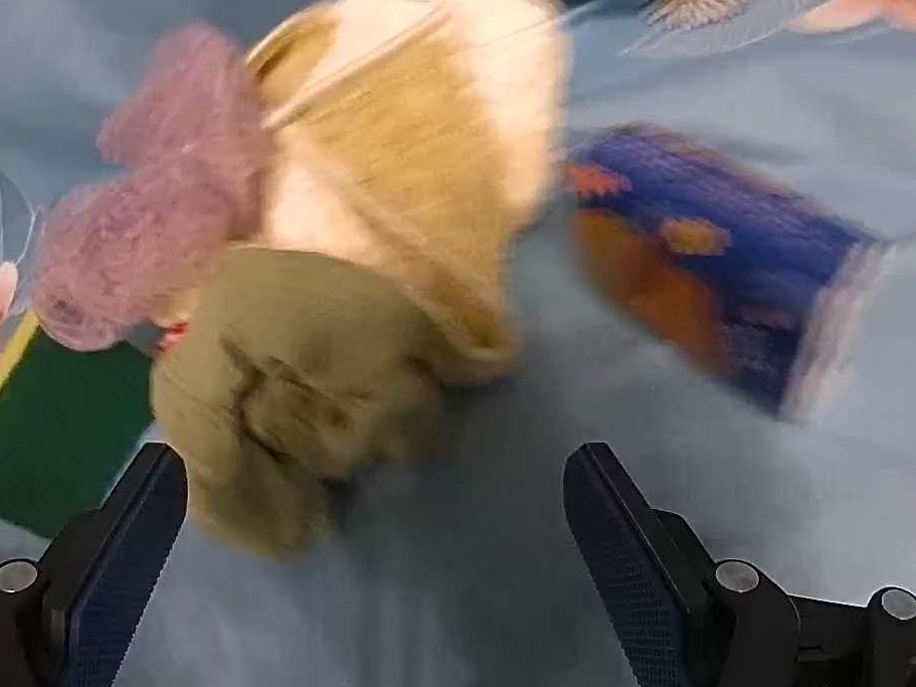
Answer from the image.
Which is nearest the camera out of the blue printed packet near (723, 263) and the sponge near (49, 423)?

the blue printed packet

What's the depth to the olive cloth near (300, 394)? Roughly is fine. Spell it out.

six inches

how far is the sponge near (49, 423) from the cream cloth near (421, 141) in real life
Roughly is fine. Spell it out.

seven inches

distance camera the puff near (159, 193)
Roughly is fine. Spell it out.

seven inches

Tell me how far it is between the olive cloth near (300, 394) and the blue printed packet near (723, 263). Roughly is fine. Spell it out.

four inches

